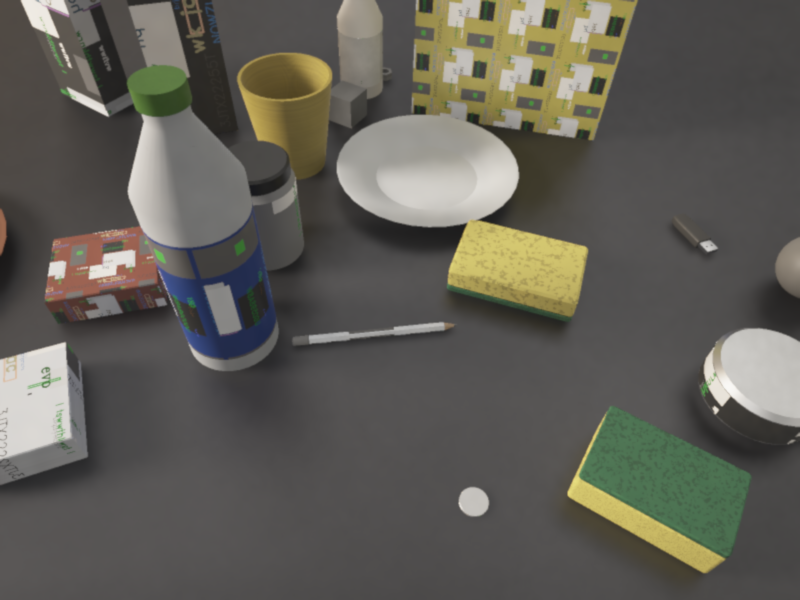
Q: Of the bottle @ (200, 226) and the cup @ (290, 116), which has the smaller depth?
A: the bottle
Q: Work out how far the plate @ (427, 170) is from the camera's viewpoint. (in cm)
A: around 62.4 cm
Q: Determine whether the spot at (360, 39) is located at a distance greater than 100 cm from the camera. True or false?
A: false
Q: What depth would a depth sensor at the camera report for the pencil @ (370, 333) in cm?
A: around 48.0 cm
